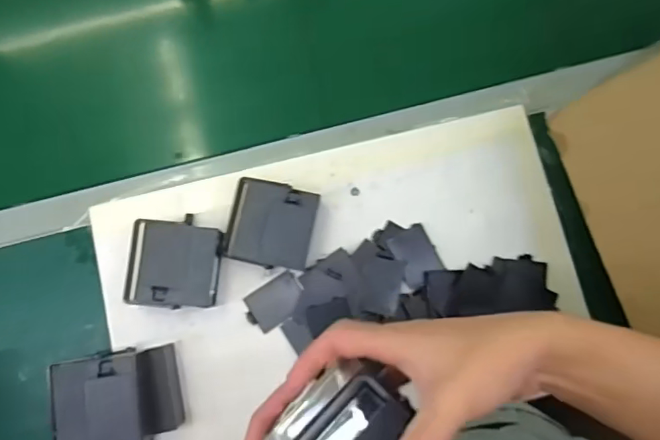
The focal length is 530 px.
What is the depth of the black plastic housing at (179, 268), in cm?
57.6
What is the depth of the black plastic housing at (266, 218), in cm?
60.2
